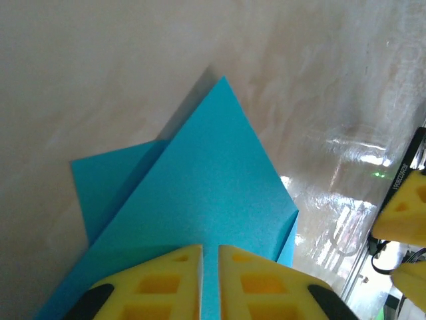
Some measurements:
Along the gripper's own up/down axis, how far is the paper at <213, 180> from the gripper's pointing line? Reply in plain English. Answer: The gripper's vertical error to the paper at <213, 180>, expressed in its own frame, is 0.027 meters up.
Project the fingertip-to-paper at <213, 180> vector onto the approach axis: how long is it? Reply in plain English. Answer: Counting only the direction the gripper points, the paper at <213, 180> is ahead of the jaw tips by 0.009 meters.
